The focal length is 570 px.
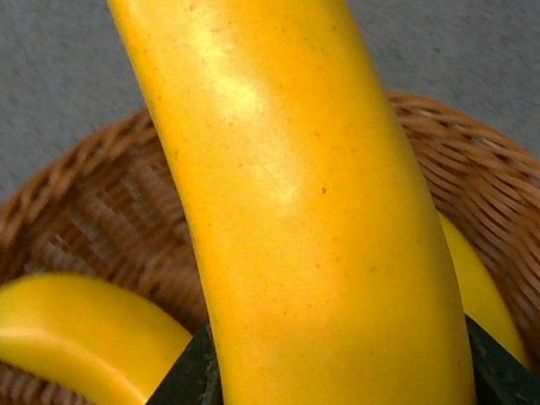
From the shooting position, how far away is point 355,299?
6.9cm

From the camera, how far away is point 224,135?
0.074 m

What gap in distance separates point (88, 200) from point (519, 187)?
167mm

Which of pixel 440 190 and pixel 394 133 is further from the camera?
pixel 440 190

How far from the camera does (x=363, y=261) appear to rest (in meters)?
0.070

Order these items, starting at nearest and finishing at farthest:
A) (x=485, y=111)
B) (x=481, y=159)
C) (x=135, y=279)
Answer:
(x=481, y=159)
(x=135, y=279)
(x=485, y=111)

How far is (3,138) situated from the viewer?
1.053 ft

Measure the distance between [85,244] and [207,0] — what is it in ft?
0.591

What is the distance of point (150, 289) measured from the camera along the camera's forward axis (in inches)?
9.82

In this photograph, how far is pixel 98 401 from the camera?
7.40 inches

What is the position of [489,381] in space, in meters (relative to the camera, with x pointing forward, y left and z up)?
(0.077, -0.030, -0.025)

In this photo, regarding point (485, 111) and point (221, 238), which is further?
point (485, 111)

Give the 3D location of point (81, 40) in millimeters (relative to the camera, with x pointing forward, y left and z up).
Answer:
(365, 122, 105)

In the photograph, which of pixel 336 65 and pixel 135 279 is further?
pixel 135 279

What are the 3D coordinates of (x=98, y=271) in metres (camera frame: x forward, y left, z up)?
(0.242, 0.074, -0.029)

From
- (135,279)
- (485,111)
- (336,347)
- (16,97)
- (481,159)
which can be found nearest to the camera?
(336,347)

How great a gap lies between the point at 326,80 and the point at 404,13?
309mm

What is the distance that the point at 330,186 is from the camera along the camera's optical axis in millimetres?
71

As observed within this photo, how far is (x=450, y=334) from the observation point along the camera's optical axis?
75mm

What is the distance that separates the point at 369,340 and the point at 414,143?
0.171 meters

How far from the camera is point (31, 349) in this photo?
185 mm

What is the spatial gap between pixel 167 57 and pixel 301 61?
0.061 feet

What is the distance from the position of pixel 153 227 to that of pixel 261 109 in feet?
0.622
